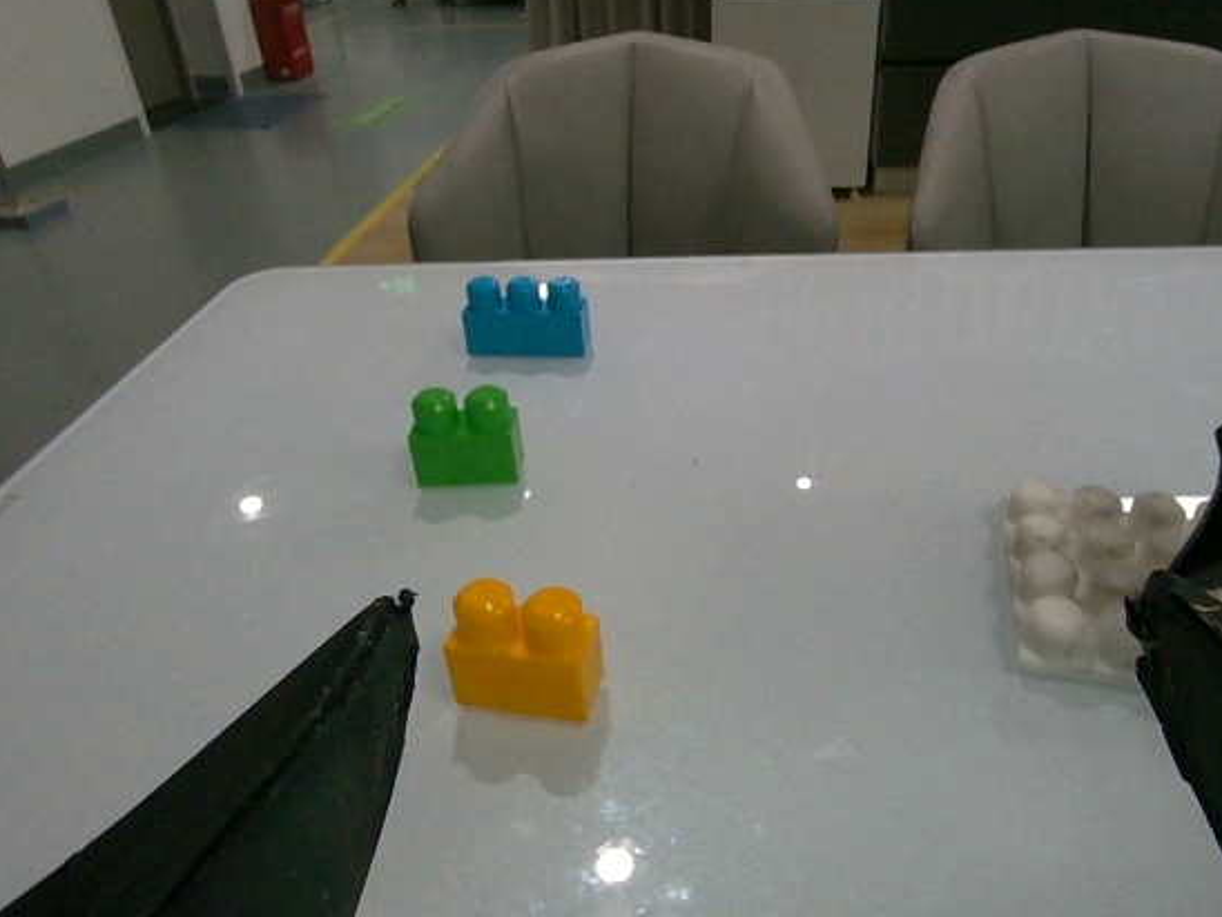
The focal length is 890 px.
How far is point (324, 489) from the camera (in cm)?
56.7
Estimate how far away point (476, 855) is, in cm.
34.8
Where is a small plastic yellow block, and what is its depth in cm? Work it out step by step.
Position in the image: (529, 659)
Opposite edges: (447, 638), (602, 658)
Size in the image = √((602 - 447)² + (658 - 638)²) = 156 px
Real size ≈ 6.9 cm
Depth = focal length × real size / size in the image = 890 × 6.9 / 156 = 39.4 cm
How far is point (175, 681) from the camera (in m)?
0.432
